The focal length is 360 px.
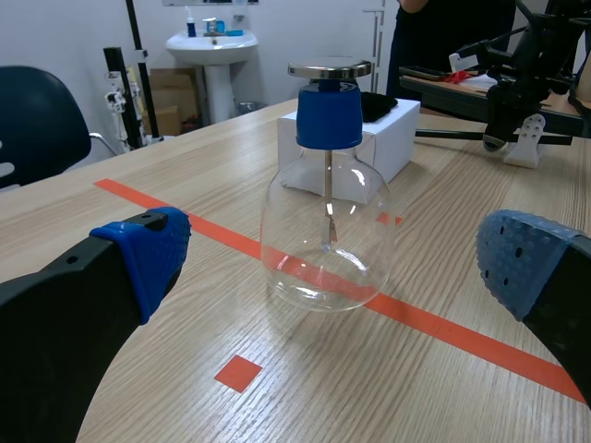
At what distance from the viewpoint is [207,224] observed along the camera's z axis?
352mm

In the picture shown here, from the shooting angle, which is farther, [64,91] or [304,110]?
[64,91]

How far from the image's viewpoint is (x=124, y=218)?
364 mm

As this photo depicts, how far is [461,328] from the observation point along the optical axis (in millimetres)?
238

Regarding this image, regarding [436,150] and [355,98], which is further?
[436,150]

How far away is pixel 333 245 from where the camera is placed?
0.715 feet

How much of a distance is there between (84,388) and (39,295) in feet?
0.080

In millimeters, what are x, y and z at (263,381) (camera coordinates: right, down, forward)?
(-20, 87, 204)

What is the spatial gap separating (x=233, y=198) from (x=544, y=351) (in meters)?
0.305

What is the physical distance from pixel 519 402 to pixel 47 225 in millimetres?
407

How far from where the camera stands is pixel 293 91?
2.565m

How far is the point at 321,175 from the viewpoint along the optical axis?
21.6 centimetres

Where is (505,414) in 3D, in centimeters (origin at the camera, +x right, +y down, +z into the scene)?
(10.8, 9.7, 18.7)

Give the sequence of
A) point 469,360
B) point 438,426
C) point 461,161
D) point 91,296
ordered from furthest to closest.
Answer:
point 461,161 > point 469,360 > point 438,426 > point 91,296

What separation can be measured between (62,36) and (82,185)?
1.624 meters

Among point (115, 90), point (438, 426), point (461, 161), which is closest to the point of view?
point (438, 426)

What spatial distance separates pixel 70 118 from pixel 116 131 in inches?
36.89

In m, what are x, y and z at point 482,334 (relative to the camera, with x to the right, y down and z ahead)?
(0.119, 0.069, 0.234)

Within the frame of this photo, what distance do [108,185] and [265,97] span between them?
7.608 ft

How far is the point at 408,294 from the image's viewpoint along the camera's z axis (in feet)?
0.872

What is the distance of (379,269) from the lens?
0.778ft

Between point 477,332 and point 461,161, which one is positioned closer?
point 477,332

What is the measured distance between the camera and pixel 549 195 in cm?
40.7
